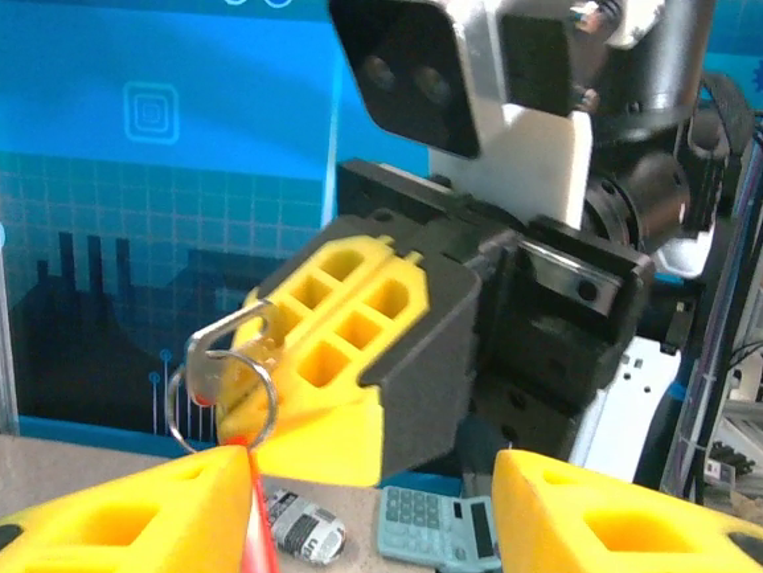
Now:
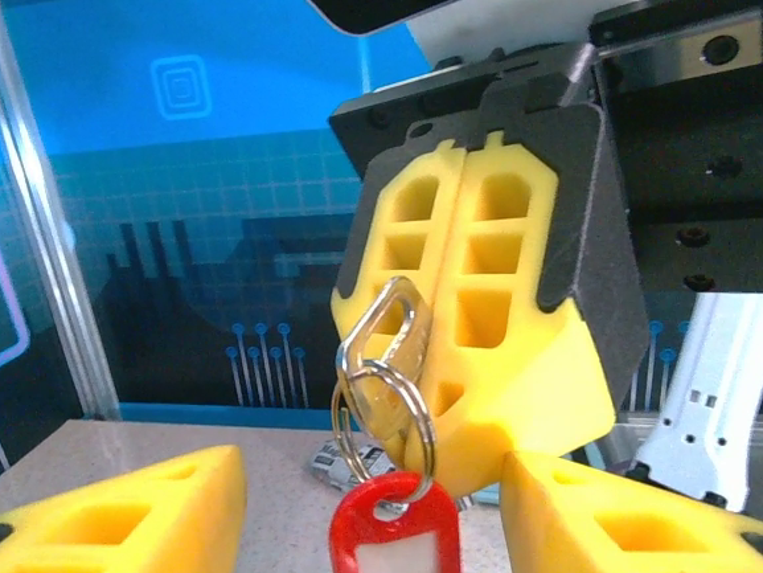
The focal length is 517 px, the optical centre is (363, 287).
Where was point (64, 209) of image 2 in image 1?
out of view
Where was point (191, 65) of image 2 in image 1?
[165, 94]
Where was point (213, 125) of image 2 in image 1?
[177, 153]
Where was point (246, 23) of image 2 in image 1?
[228, 67]
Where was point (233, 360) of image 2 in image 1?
[154, 386]
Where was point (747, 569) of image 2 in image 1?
on the gripper
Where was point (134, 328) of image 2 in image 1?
[52, 340]
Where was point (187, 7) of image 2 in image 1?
[172, 39]
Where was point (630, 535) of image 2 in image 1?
on the gripper
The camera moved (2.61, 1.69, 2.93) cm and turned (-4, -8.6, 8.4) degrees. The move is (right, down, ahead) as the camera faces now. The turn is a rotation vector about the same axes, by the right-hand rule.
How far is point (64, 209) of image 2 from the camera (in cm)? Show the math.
Match in image 1: out of view, so can't triangulate
Depth ≈ 76.6 cm
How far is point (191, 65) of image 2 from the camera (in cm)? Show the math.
Match in image 1: (165, 94)
Lens distortion: small
With the camera's turn undone = (165, 94) rotated by (4, 8.6, -8.4) degrees = (218, 88)
Disparity in x = 218 - 191 = 27 px
Pixels from centre = 218 - 363 = -145 px
Depth = (focal length * move right - pixels from centre * move ahead) / disparity = (517 * 2.61 - (-145) * 2.93) / 27 = (1349.37 - (-424.85)) / 27 = 1774.22 / 27 = 65.7 cm
